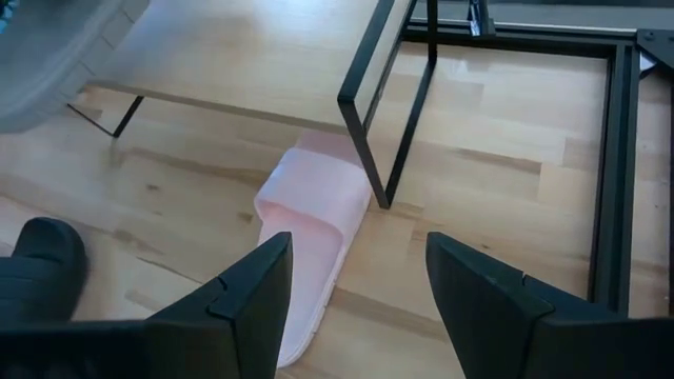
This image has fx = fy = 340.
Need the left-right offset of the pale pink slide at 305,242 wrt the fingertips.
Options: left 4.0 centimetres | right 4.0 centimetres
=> left 4.0 centimetres
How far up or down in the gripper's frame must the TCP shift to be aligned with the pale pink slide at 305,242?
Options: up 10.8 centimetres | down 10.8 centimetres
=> down 10.8 centimetres
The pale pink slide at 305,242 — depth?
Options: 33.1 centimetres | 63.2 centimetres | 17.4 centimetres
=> 33.1 centimetres
